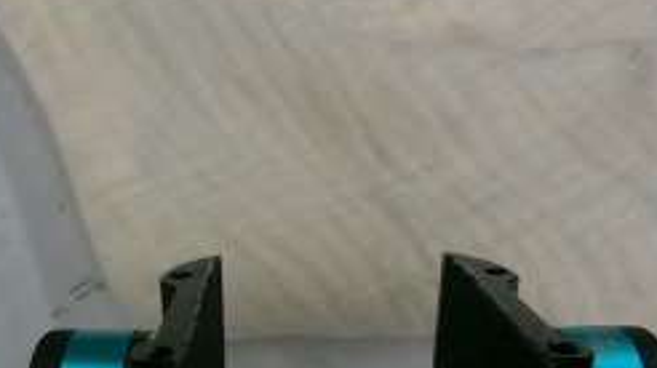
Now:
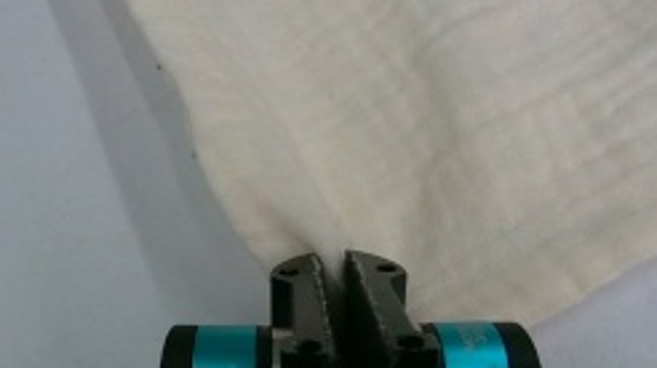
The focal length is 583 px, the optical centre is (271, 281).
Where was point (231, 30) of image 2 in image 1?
out of view
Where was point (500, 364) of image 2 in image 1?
on the gripper
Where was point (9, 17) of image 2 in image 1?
out of view
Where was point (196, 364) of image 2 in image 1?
on the gripper
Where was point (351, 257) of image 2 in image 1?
on the gripper
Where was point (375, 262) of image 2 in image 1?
on the gripper
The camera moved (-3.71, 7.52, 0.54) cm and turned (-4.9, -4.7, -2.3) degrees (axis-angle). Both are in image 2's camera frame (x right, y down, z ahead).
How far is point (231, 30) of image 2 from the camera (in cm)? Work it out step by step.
Same point in image 1: out of view, so can't triangulate
Depth ≈ 14.0 cm
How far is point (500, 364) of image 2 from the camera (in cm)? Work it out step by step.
Same point in image 1: it moves with the camera, so can't triangulate
Depth ≈ 8.0 cm
